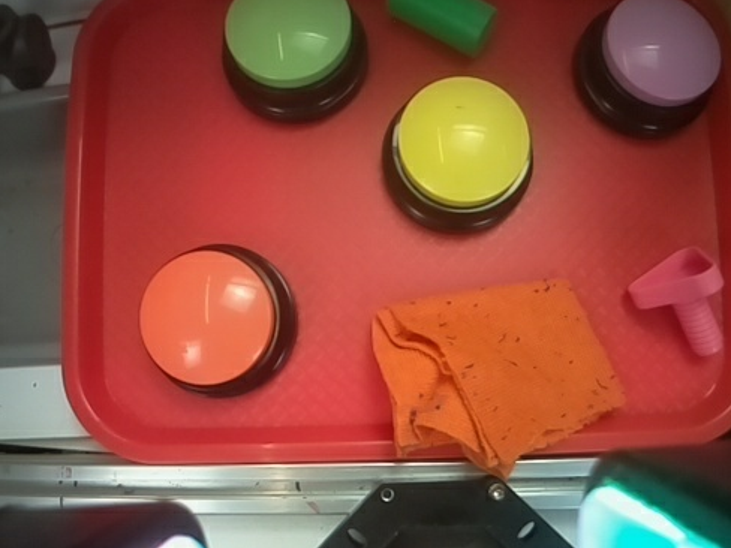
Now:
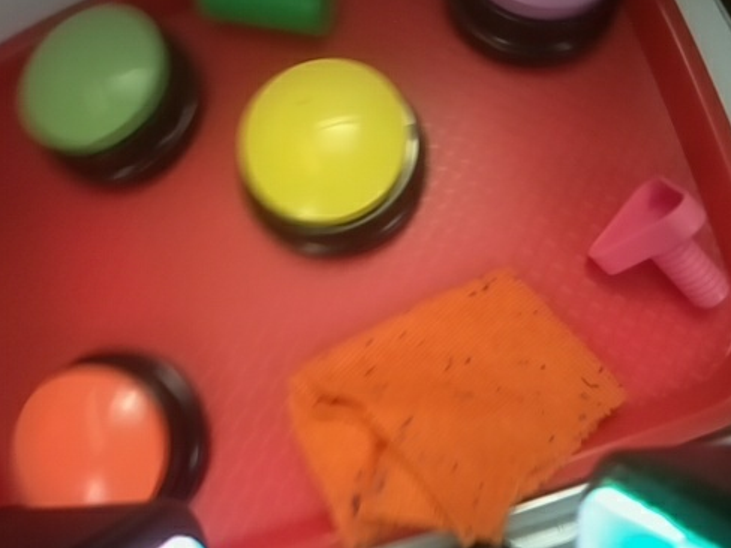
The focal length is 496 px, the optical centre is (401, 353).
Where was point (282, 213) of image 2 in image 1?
[412, 182]
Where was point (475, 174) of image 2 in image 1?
[560, 202]
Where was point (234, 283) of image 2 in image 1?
[351, 226]
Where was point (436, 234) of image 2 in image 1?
[518, 238]
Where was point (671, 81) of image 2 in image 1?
[724, 179]
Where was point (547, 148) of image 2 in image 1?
[618, 200]
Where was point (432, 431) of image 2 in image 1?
[484, 379]
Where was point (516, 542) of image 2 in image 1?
[513, 486]
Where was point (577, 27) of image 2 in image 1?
[669, 117]
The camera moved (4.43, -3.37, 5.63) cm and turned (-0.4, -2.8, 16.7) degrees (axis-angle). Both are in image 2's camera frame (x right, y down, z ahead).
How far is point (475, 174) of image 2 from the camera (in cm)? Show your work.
Same point in image 1: (560, 202)
Lens distortion: small
Without the rotation = (560, 202) rotated by (0.4, 2.8, -16.7) degrees = (535, 152)
Disparity in x = 535 - 475 = 60 px
Pixels from centre = 535 - 401 = 134 px
Depth = (focal length * move right - pixels from centre * move ahead) / disparity = (496 * 4.43 - 134 * 5.63) / 60 = (2197.28 - 754.42) / 60 = 1442.86 / 60 = 24.0 cm
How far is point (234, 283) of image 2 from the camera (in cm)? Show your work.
Same point in image 1: (351, 226)
Lens distortion: small
Without the rotation = (351, 226) rotated by (0.4, 2.8, -16.7) degrees = (340, 239)
Disparity in x = 340 - 234 = 106 px
Pixels from centre = 340 - 401 = -61 px
Depth = (focal length * move right - pixels from centre * move ahead) / disparity = (496 * 4.43 - (-61) * 5.63) / 106 = (2197.28 - (-343.43)) / 106 = 2540.71 / 106 = 24.0 cm
